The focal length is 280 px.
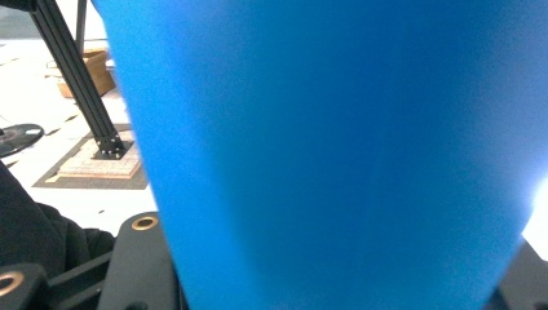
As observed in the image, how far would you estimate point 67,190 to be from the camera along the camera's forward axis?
1.438 m

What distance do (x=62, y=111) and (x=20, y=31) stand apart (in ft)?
6.295

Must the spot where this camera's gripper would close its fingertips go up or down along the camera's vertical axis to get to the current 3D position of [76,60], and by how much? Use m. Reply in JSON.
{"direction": "up", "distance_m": 0.471}

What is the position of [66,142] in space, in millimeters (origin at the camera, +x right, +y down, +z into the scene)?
(-1354, -78, 1824)

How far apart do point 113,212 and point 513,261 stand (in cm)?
148.3

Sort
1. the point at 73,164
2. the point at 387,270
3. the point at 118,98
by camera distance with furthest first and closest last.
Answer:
the point at 118,98 → the point at 73,164 → the point at 387,270

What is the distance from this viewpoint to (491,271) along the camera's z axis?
0.192ft

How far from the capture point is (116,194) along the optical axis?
1.393 m

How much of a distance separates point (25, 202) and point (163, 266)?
0.965ft

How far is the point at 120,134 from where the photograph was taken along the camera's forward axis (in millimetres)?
1846

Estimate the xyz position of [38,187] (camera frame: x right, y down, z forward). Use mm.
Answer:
(-1238, 175, 1466)

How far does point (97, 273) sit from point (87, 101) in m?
1.718

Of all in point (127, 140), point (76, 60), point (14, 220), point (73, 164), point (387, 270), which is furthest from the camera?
point (127, 140)

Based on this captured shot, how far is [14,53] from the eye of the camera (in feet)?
11.018

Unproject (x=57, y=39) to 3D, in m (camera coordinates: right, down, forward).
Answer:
(-0.991, -0.530, 1.279)

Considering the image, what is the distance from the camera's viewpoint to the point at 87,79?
4.718ft

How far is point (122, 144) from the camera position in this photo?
1.714 metres

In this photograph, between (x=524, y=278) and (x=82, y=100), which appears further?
(x=82, y=100)

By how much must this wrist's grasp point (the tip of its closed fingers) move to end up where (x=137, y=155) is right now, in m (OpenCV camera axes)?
(-0.805, -0.001, 1.529)

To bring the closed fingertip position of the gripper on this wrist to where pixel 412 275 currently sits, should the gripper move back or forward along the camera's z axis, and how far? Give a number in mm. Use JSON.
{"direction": "back", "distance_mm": 58}

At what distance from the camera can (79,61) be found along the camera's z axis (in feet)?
4.536

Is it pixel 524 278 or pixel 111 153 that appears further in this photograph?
pixel 111 153

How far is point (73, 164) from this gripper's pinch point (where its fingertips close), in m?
1.892

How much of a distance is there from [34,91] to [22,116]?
0.591 metres

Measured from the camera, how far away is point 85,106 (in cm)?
148.2
